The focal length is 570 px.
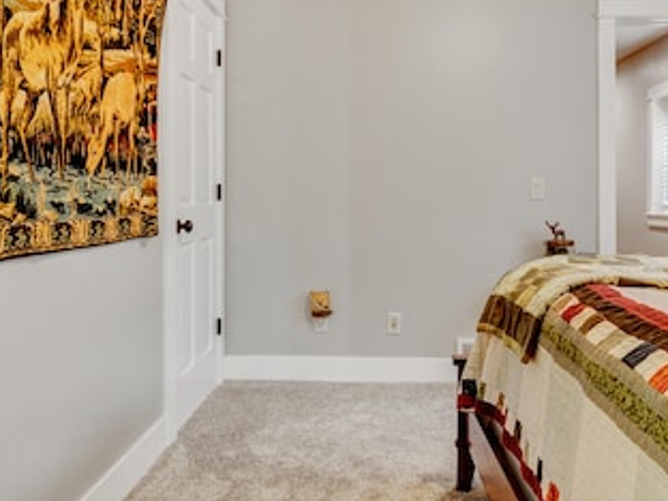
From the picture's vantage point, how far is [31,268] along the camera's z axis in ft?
4.86

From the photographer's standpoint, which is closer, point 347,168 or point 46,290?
point 46,290

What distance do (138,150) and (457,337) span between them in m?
1.99

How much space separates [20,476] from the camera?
1.46 metres

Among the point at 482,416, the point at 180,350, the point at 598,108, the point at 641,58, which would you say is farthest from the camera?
the point at 641,58

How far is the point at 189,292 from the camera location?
271 cm

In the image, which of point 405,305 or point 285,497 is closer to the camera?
point 285,497

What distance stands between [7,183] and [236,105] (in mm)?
1958

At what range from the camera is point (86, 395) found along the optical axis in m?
1.78

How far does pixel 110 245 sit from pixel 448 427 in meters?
1.61

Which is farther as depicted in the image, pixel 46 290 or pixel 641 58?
pixel 641 58

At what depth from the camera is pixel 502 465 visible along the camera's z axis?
1516 millimetres

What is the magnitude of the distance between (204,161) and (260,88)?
58cm

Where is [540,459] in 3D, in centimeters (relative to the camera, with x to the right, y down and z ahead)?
(42, 42, 118)

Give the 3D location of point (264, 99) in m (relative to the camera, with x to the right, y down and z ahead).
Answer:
(-0.39, -0.86, 3.17)

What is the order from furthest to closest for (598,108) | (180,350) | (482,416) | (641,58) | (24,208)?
(641,58)
(598,108)
(180,350)
(482,416)
(24,208)

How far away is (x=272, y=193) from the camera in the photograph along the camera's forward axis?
322 centimetres

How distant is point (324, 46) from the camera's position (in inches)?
123

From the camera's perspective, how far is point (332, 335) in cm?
326

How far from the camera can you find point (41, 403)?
1543mm

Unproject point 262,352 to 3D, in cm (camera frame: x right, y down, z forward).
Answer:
(-40, 56, 328)

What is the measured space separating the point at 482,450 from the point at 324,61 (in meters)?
2.24

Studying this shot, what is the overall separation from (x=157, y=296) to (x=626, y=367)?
5.94 feet
